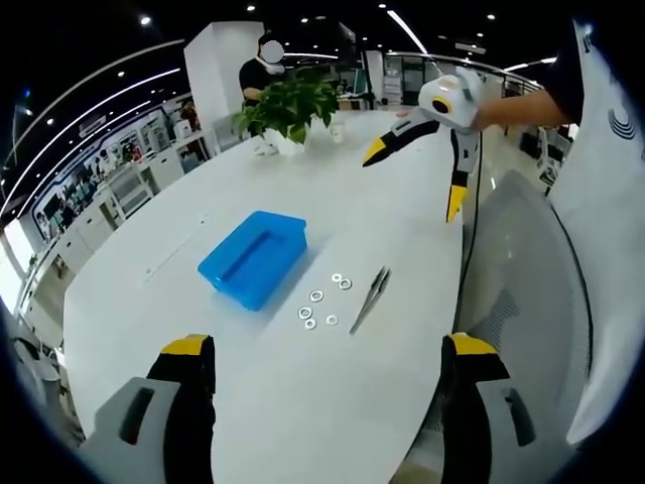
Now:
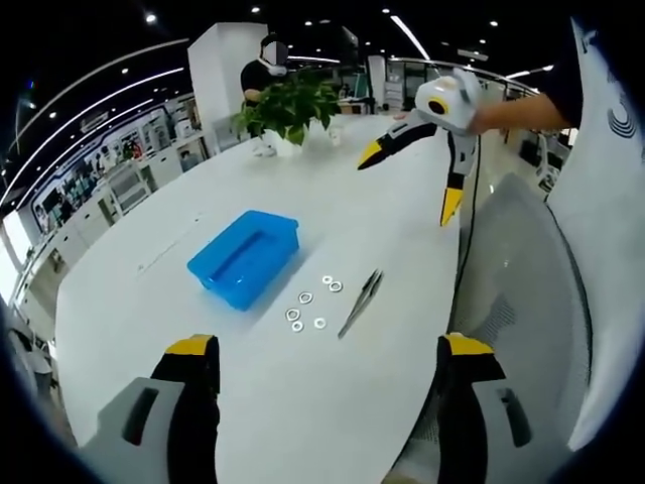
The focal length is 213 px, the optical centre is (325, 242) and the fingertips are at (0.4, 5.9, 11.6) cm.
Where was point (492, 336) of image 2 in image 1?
[496, 328]
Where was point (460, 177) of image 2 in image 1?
[463, 175]
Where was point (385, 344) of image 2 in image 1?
[395, 339]
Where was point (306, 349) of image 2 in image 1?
[319, 346]
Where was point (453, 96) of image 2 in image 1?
[456, 95]
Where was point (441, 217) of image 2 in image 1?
[447, 214]
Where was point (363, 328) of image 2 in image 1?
[373, 324]
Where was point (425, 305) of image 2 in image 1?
[432, 300]
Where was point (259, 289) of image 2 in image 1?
[270, 289]
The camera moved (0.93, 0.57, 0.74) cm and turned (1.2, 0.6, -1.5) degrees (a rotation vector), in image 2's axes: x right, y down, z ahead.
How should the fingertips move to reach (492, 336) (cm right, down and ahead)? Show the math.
In image 1: (496, 328)
Lens distortion: too large to triangulate
Depth by eye ≈ 18.6 cm
Right of the camera ≈ 20.9 cm
Down from the camera ≈ 11.7 cm
From the fingertips = (right, down, depth) - fingertips = (20.9, 11.7, 18.6) - (0.4, 5.9, 11.6) = (20.5, 5.8, 7.0) cm
If I closed now, would that point be between the fingertips? no
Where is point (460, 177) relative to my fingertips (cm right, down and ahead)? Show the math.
In image 1: (463, 175)
Lens distortion: too large to triangulate
Depth by eye ≈ 21.9 cm
Right of the camera ≈ 16.8 cm
Down from the camera ≈ -8.1 cm
From the fingertips = (right, down, depth) - fingertips = (16.8, -8.1, 21.9) - (0.4, 5.9, 11.6) = (16.4, -14.0, 10.3) cm
If I closed now, would that point be between the fingertips? no
